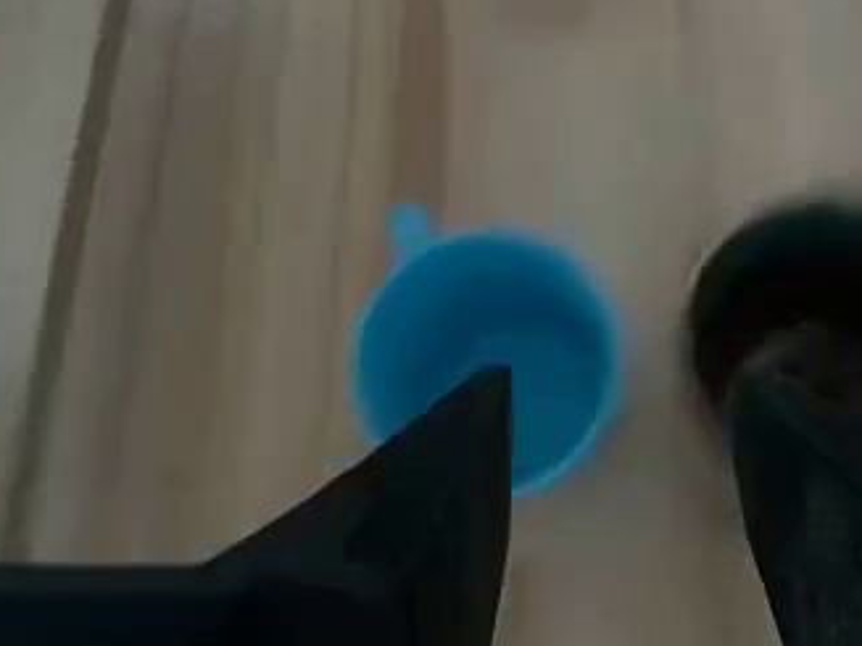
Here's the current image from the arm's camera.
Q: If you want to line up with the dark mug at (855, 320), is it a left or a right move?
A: Right.
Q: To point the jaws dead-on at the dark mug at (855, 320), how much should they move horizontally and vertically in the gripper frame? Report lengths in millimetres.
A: Right by 101mm; down by 75mm.
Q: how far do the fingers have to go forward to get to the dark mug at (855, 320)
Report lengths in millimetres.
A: ~200mm.
